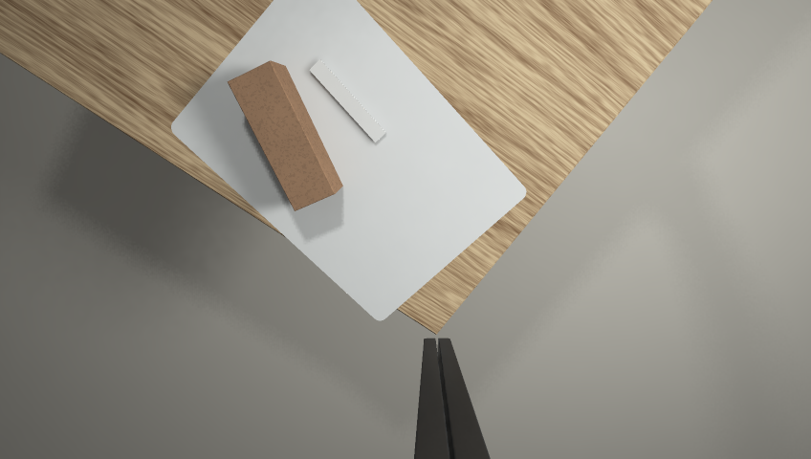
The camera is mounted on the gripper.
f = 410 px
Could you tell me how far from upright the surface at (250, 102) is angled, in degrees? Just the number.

90

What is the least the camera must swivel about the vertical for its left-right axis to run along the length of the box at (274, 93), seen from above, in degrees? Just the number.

67

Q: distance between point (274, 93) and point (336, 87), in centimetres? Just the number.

6

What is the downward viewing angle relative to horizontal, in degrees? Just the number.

74

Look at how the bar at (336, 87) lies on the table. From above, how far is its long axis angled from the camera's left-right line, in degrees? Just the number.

48

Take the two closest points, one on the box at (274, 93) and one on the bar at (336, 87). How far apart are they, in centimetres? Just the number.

2

